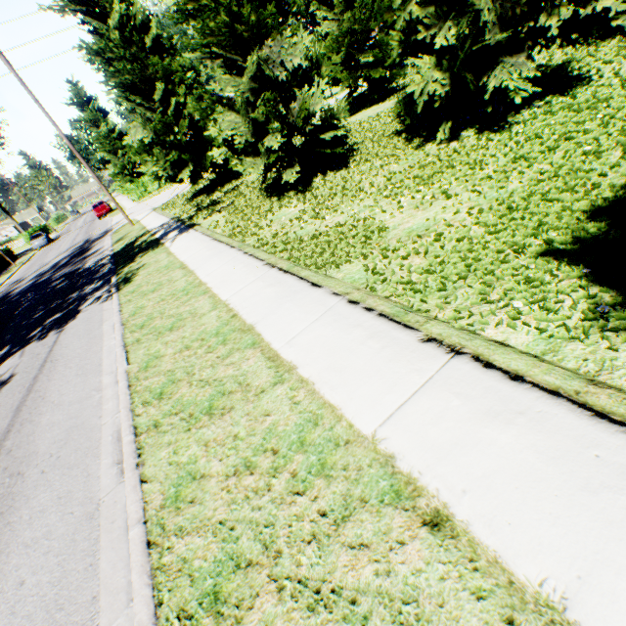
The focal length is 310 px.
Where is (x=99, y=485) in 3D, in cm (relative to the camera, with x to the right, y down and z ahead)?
(-243, 196, 356)

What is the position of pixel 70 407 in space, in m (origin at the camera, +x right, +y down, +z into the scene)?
(-4.02, 1.57, 5.20)

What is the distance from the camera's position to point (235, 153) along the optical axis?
8.90m

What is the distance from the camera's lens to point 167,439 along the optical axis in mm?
3518

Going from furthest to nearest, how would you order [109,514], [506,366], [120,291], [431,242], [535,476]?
[120,291], [431,242], [109,514], [506,366], [535,476]

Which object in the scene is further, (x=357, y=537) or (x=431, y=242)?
(x=431, y=242)

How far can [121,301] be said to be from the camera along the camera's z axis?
8.21 m

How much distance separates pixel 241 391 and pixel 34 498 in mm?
2891

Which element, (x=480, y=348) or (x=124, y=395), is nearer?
(x=480, y=348)

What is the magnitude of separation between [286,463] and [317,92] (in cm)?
854

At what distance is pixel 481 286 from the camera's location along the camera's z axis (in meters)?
3.47

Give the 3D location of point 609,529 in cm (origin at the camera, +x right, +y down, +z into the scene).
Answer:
(158, 115, 166)

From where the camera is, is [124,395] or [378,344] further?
[124,395]

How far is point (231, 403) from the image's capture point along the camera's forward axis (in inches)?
140

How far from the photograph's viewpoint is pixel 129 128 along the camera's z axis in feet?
49.1

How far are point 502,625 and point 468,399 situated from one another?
1.32 metres

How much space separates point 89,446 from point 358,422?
378 cm

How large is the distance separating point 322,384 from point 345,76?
19.3 metres

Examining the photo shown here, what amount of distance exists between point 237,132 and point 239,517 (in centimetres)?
891

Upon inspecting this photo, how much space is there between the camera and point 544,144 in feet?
18.4

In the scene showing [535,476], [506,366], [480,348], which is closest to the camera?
[535,476]

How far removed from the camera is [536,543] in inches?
68.1

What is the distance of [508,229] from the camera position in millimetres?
4176
